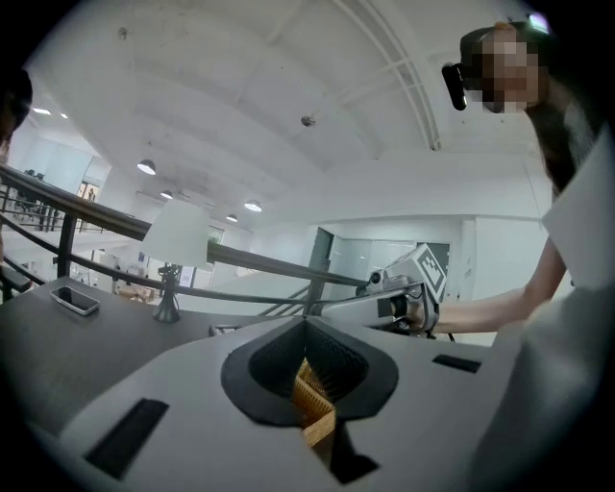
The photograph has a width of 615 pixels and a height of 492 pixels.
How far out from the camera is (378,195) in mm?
2414

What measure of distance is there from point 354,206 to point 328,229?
64.93 inches

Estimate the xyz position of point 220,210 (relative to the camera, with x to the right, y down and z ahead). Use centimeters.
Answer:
(-355.6, -154.0, 550.9)

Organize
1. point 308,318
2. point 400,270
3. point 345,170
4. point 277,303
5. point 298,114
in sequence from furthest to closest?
point 345,170 > point 298,114 > point 277,303 > point 400,270 > point 308,318

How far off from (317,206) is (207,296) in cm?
325.0

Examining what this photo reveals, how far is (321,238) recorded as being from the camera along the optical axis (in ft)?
13.929

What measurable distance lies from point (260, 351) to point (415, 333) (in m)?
0.168

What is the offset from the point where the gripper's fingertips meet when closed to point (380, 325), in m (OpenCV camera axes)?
(0.063, 0.020, 0.009)

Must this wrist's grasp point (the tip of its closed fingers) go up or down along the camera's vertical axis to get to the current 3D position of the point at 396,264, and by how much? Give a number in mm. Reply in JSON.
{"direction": "up", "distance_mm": 30}

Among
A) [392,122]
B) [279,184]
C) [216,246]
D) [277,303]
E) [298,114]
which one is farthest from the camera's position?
[279,184]

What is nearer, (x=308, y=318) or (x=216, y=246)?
(x=308, y=318)

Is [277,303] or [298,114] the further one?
[298,114]

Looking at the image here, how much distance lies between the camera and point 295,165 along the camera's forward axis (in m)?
3.449

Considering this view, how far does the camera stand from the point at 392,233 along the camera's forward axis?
359.0cm

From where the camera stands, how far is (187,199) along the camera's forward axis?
471.9 cm

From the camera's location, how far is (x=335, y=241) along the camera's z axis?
4659 mm

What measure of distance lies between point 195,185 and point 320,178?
5.040 meters

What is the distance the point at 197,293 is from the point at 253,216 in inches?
224.62

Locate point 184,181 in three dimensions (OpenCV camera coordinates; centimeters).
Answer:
(-471.3, -261.0, 443.9)

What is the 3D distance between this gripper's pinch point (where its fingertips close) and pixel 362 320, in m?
0.046

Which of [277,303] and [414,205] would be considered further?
[414,205]

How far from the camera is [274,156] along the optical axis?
10.573 feet

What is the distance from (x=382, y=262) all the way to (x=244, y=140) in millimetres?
4751

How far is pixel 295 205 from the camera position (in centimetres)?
414.7

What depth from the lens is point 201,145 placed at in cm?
290.4

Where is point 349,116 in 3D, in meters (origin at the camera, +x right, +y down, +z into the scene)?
(0.728, -2.163, 1.861)

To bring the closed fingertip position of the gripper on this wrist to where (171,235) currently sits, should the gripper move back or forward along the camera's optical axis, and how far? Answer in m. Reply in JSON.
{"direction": "forward", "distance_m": 0.208}
